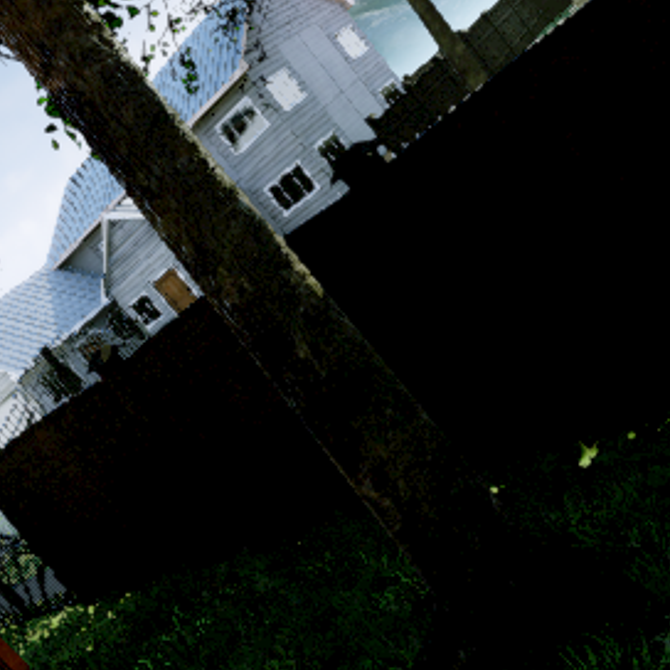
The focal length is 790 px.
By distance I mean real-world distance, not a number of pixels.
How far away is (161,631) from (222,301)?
4.76 m

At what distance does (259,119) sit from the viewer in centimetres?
3002

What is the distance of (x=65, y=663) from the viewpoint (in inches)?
329

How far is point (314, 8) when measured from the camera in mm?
35067

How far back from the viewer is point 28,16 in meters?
3.67

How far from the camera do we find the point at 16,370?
29949 millimetres

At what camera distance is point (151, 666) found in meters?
7.05

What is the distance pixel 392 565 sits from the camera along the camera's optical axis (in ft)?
19.4

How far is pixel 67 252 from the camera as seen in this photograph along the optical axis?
3599 cm

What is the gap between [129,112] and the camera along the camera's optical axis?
3779 millimetres

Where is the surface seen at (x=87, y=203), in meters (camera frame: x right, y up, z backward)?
(-12.09, 6.28, -36.47)

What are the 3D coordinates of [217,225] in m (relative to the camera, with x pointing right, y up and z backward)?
(-0.61, 0.53, -3.88)

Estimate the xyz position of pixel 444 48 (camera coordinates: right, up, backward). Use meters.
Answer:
(2.57, 7.71, -23.15)
